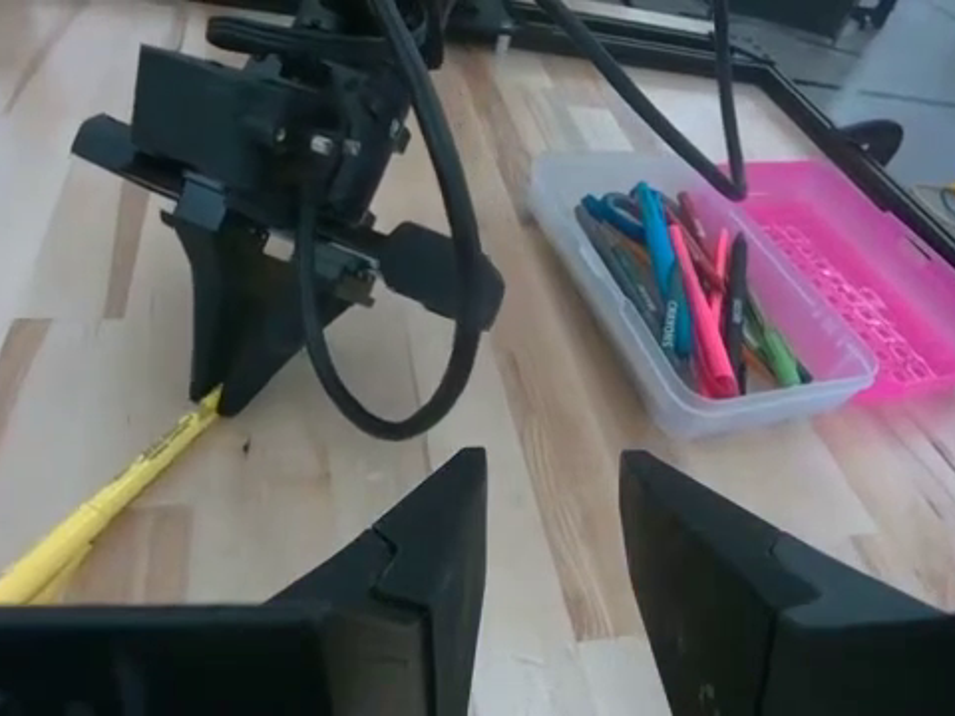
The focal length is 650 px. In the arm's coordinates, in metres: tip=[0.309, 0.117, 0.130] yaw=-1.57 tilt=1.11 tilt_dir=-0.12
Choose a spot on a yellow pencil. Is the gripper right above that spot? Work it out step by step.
Yellow pencil: pixel (34, 577)
Going straight down, the gripper lands at: (417, 710)
Error right in the picture ≈ -0.131 m
Error up in the picture ≈ 0.030 m
Picture right, in the arm's axes = (cos(yaw), sin(yaw)) = (cos(-1.57), sin(-1.57)) = (0.001, -1.000)
Picture up, in the arm's axes = (-sin(yaw), cos(yaw)) = (1.000, 0.001)
Move = error right × picture right + error up × picture up = -0.131 × (0.001, -1.000) + 0.030 × (1.000, 0.001) = (0.030, 0.131) m
Target = tip + move = (0.309, 0.117) + (0.030, 0.131) = (0.339, 0.248) m
Length of the move = √(0.030² + 0.131²) = 0.134 m
Lined up (within 0.02 m)? 0.134 ≥ 0.02, so no
